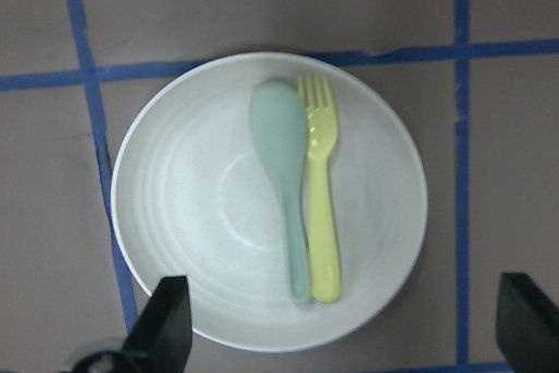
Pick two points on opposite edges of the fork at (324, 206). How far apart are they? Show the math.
True size ≈ 15.5 cm
Opposite edges: (316, 73), (330, 302)
Size in pixels = √((330 − 316)² + (302 − 73)²) = 229 px
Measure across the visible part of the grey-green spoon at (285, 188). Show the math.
True size ≈ 15.5 cm
Opposite edges: (273, 80), (298, 303)
Size in pixels = √((298 − 273)² + (303 − 80)²) = 224 px
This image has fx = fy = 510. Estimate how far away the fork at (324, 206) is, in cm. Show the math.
Distance from the camera = focal length × true size ÷ size in pixels = 510 × 15.5 ÷ 229 = 34.5 cm
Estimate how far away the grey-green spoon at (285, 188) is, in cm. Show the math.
Distance from the camera = focal length × true size ÷ size in pixels = 510 × 15.5 ÷ 224 = 35.3 cm
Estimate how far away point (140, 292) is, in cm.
36.8
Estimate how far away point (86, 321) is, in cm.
37.0
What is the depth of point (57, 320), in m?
0.368
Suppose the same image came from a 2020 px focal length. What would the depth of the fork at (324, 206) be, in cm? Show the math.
Distance from the camera = focal length × true size ÷ size in pixels = 2020 × 15.5 ÷ 229 = 136.7 cm
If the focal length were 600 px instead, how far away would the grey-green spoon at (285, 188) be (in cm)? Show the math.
Distance from the camera = focal length × true size ÷ size in pixels = 600 × 15.5 ÷ 224 = 41.5 cm
